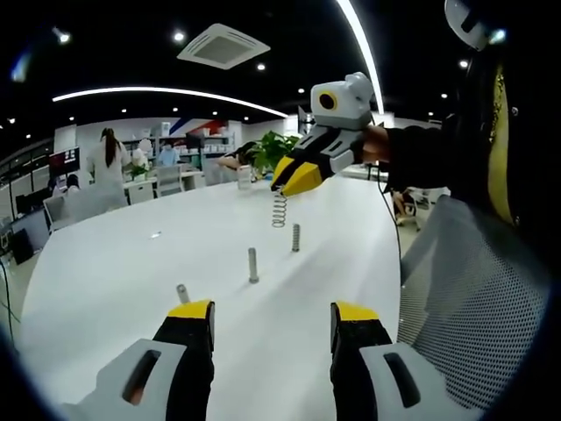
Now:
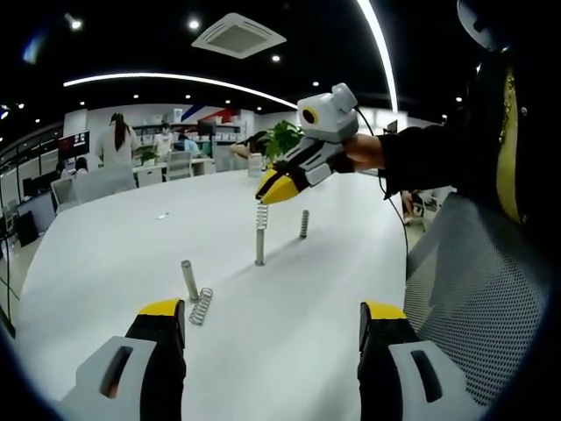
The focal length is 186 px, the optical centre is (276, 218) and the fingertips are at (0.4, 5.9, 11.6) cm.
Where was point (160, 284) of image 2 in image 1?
[159, 305]
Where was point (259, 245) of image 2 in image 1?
[251, 262]
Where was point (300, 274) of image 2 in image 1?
[294, 289]
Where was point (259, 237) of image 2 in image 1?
[251, 255]
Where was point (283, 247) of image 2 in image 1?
[276, 263]
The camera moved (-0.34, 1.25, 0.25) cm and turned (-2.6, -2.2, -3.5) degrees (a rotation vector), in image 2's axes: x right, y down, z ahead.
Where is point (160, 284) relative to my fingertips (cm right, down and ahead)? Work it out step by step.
Same point in image 1: (159, 305)
Lens distortion: too large to triangulate
Depth ≈ 21.9 cm
Right of the camera ≈ -16.8 cm
Down from the camera ≈ 9.7 cm
Offset = (right, down, depth) - fingertips = (-16.8, 9.7, 21.9) - (0.4, 5.9, 11.6) = (-17.2, 3.8, 10.3) cm
If I closed now, would that point be between the fingertips? no
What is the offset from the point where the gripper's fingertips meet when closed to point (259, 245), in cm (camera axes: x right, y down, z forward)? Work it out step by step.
Same point in image 1: (251, 262)
Lens distortion: small
Without the rotation = (251, 262) rotated by (2.6, 2.2, 3.5) degrees = (256, 252)
Disparity in y = 252 - 245 = 7 px, too small to triangulate
Depth ≈ 27.8 cm
Right of the camera ≈ -2.7 cm
Down from the camera ≈ 4.1 cm
Offset = (right, down, depth) - fingertips = (-2.7, 4.1, 27.8) - (0.4, 5.9, 11.6) = (-3.1, -1.8, 16.2) cm
If I closed now, would that point be between the fingertips? no
